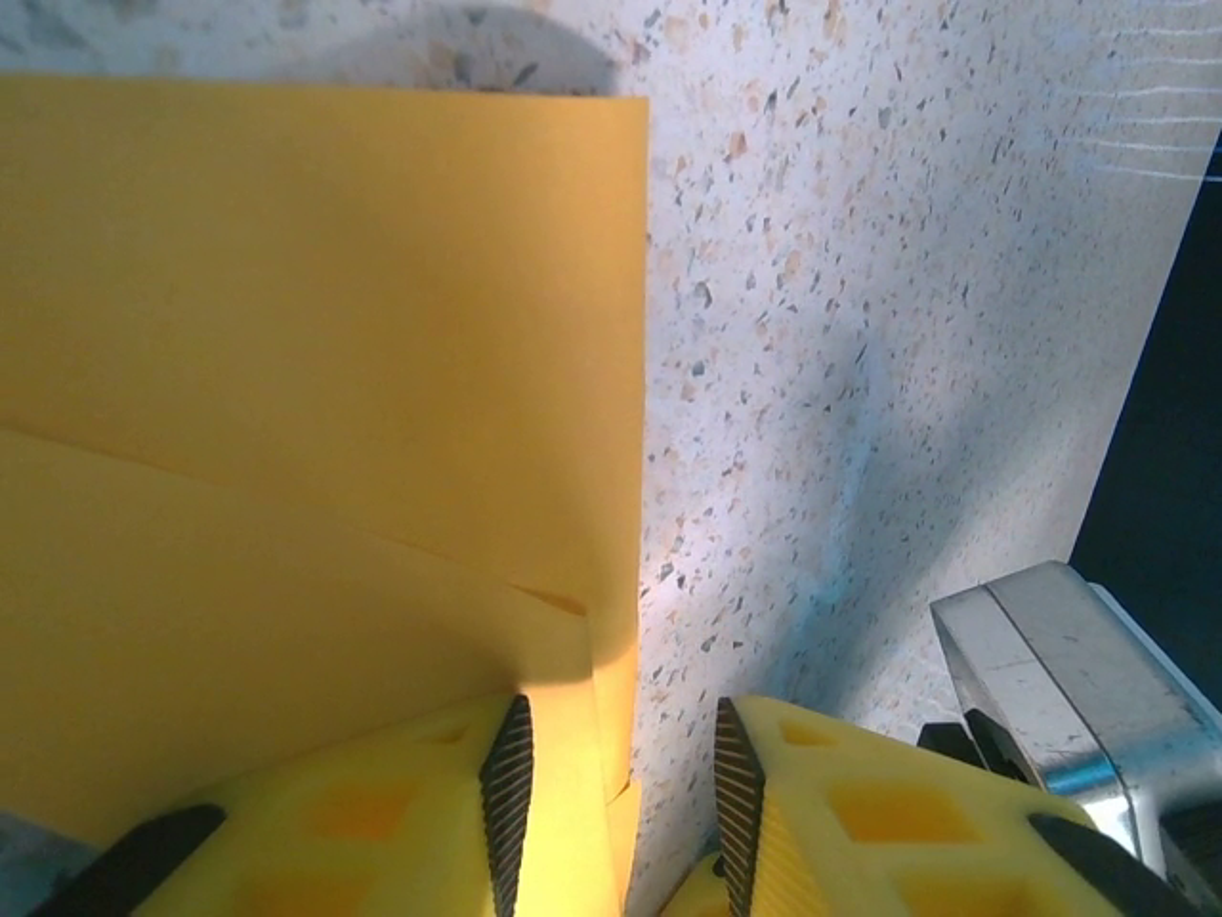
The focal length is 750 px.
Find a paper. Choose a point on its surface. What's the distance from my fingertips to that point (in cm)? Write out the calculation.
Where the fingertips would meet: at (621, 730), depth ≈ 9.3 cm
Paper: at (354, 304), depth ≈ 6.2 cm
Ahead = object depth - fingertip depth = 6.2 - 9.3 = -3.1 cm
Right of the fingertips ≈ -2.3 cm
Down from the fingertips ≈ -4.7 cm
Straight-line distance = sqrt(ahead^2 + right^2 + down^2) = sqrt((-3.1)^2 + (-2.3)^2 + (-4.7)^2) = 6.1 cm
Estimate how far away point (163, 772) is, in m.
0.062
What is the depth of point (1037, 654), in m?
0.111
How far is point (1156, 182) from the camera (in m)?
0.333
